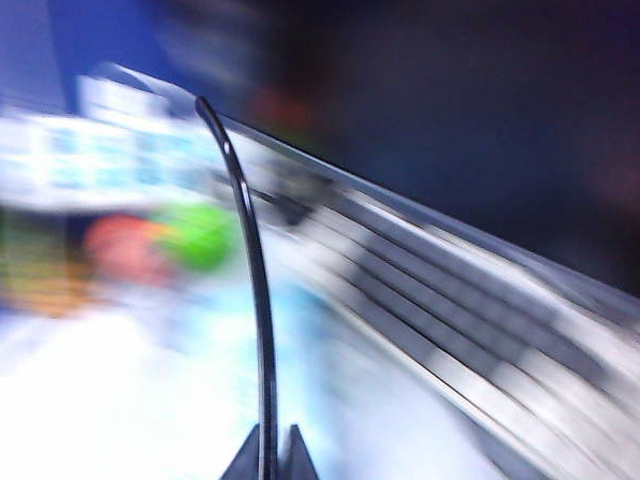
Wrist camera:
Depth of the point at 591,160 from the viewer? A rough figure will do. about 17 centimeters
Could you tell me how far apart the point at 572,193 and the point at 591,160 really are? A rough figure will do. about 2 centimeters
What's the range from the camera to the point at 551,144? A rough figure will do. about 18 centimeters
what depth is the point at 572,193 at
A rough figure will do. about 19 centimeters
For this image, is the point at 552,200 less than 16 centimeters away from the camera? nope
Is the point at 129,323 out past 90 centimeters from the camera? nope
